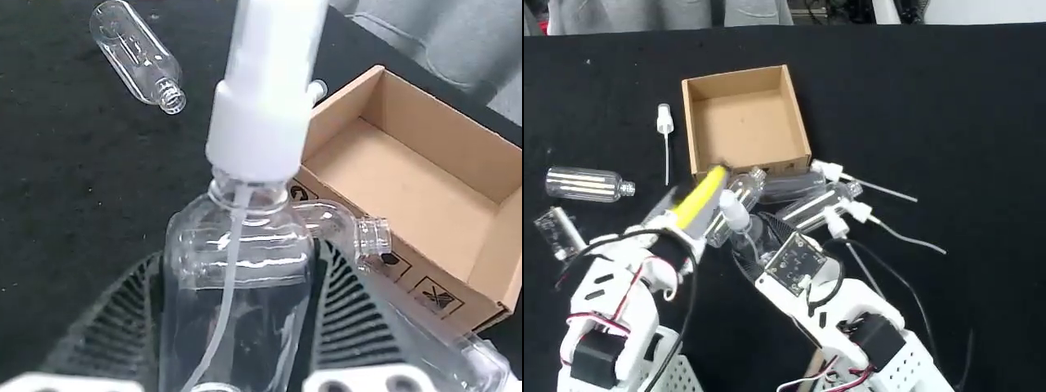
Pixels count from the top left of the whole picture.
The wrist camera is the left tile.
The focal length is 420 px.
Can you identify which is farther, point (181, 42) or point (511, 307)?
point (181, 42)

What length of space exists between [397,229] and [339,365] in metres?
0.222

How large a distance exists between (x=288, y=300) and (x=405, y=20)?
584 mm

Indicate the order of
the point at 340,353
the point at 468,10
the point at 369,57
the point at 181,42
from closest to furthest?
1. the point at 340,353
2. the point at 181,42
3. the point at 369,57
4. the point at 468,10

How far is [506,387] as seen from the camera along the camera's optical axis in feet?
0.728

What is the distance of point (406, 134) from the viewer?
34.3 centimetres

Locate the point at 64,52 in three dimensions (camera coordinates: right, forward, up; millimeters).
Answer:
(-150, 316, 110)

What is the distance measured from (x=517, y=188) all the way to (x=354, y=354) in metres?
0.288

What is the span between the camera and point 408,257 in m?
0.225

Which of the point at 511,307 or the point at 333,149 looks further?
the point at 333,149

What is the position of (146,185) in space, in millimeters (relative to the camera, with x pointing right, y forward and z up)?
(-72, 261, 7)

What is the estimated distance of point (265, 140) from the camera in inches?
3.82

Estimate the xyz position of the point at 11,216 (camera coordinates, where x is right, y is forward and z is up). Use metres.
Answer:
(-0.136, 0.227, -0.011)

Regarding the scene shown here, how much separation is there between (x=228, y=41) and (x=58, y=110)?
168 mm

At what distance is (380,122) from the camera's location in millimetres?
350

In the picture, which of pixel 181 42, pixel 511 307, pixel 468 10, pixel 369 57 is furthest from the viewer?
pixel 468 10

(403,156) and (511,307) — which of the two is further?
(403,156)

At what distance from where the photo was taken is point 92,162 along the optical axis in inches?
10.31

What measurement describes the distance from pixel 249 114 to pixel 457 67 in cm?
59.9

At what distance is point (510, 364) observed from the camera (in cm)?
25.0

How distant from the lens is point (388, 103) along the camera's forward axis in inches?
13.26

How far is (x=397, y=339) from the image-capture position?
0.091 m

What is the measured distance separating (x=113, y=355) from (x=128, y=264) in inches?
5.78
